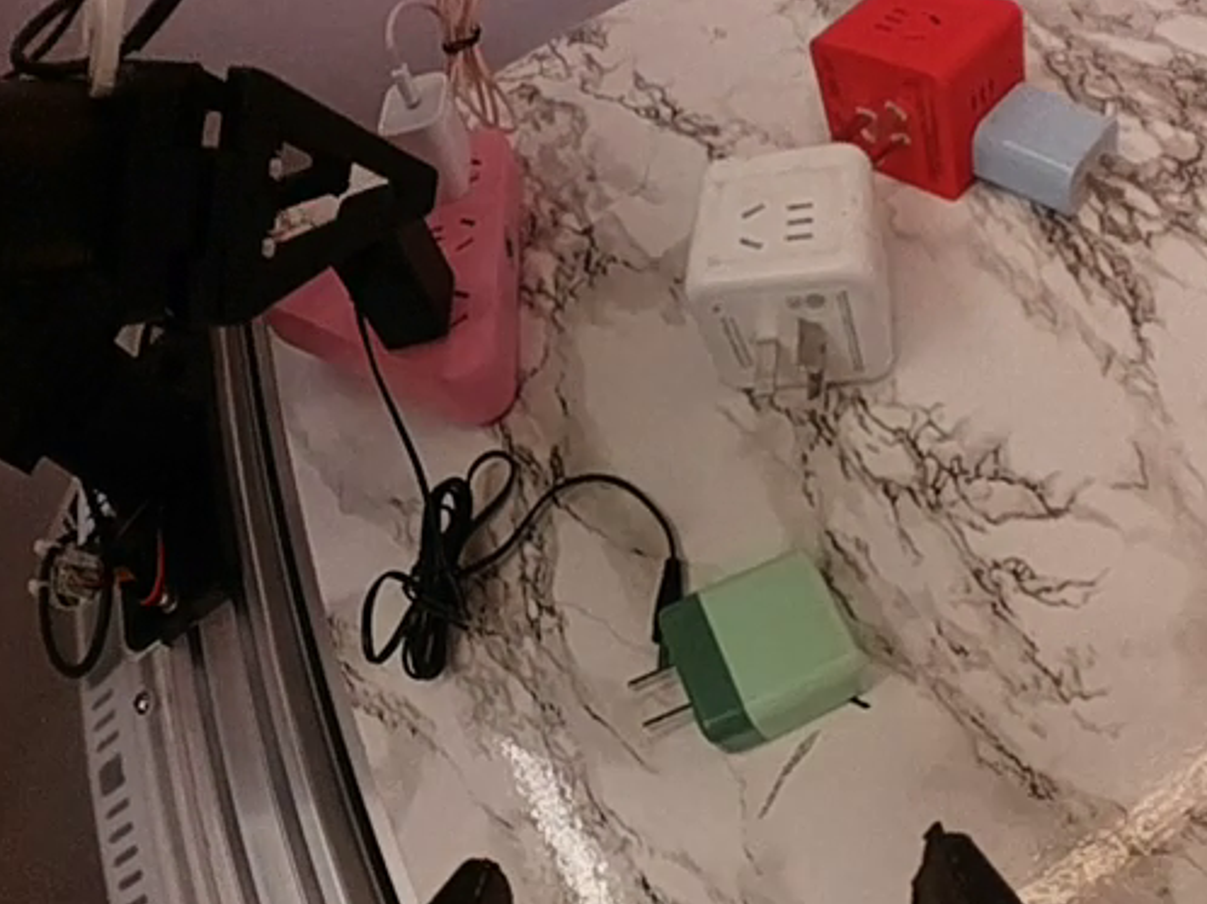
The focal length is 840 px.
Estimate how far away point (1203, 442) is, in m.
0.224
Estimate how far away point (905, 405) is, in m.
0.261
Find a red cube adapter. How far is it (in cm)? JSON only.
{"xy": [919, 61], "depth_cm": 25.4}
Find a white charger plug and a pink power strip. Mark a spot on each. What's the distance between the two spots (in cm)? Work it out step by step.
White charger plug: at (786, 267), depth ≈ 22.8 cm
Pink power strip: at (461, 376), depth ≈ 28.7 cm
Difference across the image ≈ 11.0 cm
Depth difference = 28.7 − 22.8 = 5.9 cm
Distance = √(difference across the image² + depth difference²) = √(11.0² + 5.9²) = 12.5 cm
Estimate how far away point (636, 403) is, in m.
0.294
